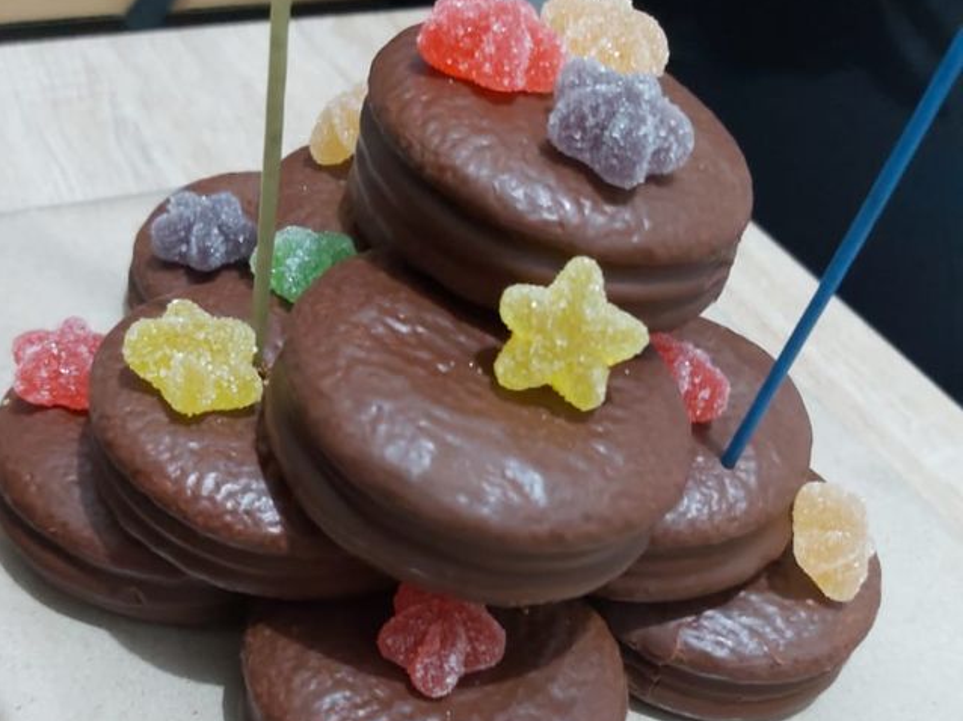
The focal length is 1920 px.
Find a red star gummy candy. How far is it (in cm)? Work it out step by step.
Pixel: (491, 41)
Opposite edges: (427, 18), (559, 67)
Size in the image = √((559 - 427)² + (67 - 18)²) = 141 px
Real size ≈ 2.4 cm
Depth = focal length · real size / size in the image = 1920 · 2.4 / 141 = 32.7 cm
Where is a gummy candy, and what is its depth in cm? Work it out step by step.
Pixel: (566, 335)
Opposite edges: (495, 365), (630, 314)
Size in the image = √((630 - 495)² + (365 - 314)²) = 144 px
Real size ≈ 2.4 cm
Depth = focal length · real size / size in the image = 1920 · 2.4 / 144 = 32.0 cm
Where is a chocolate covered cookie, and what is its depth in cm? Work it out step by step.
Pixel: (464, 447)
Opposite edges: (276, 362), (651, 528)
Size in the image = √((651 - 276)² + (528 - 362)²) = 410 px
Real size ≈ 6.9 cm
Depth = focal length · real size / size in the image = 1920 · 6.9 / 410 = 32.3 cm
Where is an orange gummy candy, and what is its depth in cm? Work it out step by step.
Pixel: (609, 30)
Opposite edges: (547, 2), (669, 58)
Size in the image = √((669 - 547)² + (58 - 2)²) = 134 px
Real size ≈ 2.4 cm
Depth = focal length · real size / size in the image = 1920 · 2.4 / 134 = 34.4 cm
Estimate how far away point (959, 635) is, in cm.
43.9
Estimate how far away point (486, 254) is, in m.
0.33
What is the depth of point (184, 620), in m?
0.39
